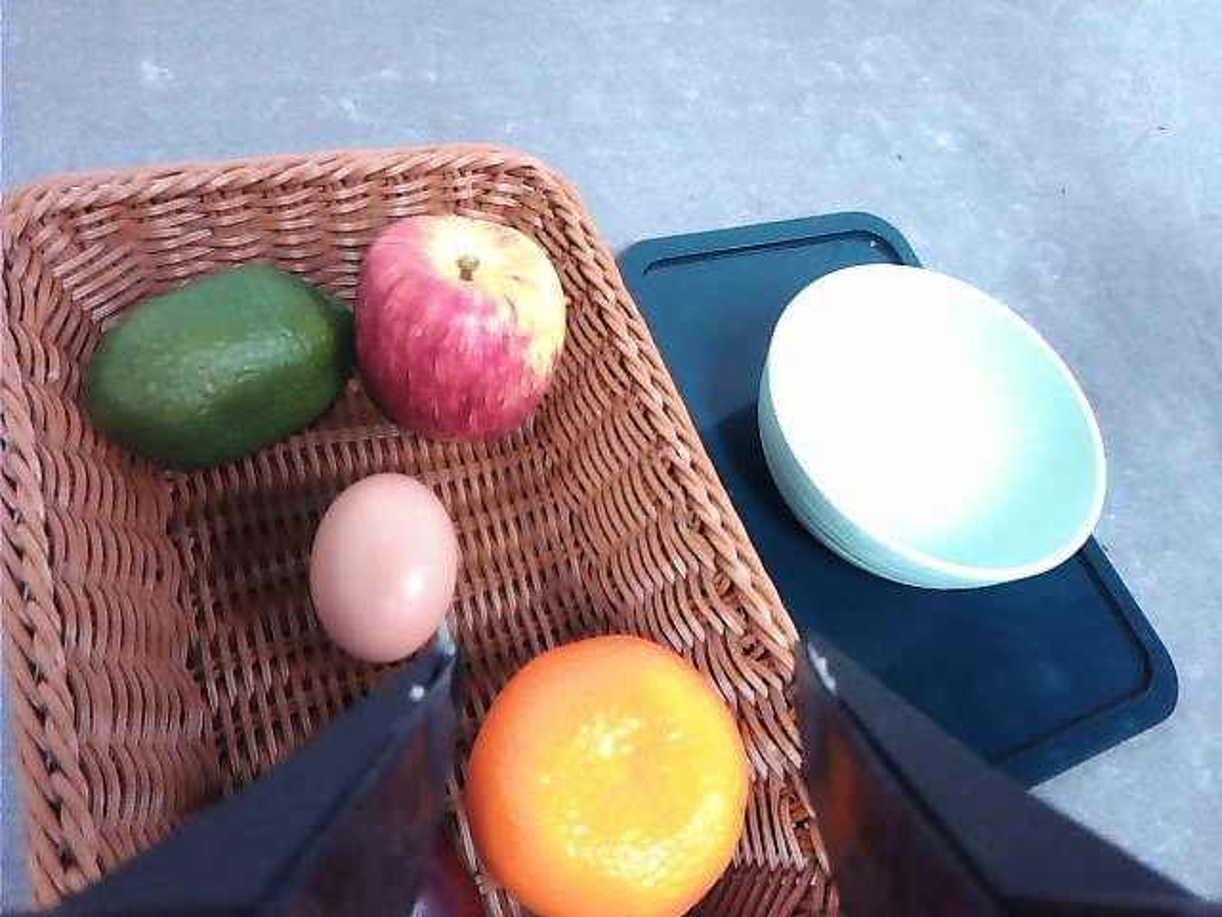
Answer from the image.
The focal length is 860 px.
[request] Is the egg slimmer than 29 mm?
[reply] nope
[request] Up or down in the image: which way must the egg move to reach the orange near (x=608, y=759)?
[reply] down
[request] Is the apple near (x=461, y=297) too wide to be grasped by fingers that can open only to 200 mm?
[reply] nope
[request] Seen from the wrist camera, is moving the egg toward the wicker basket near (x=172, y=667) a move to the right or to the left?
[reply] left
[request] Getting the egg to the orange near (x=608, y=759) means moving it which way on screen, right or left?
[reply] right
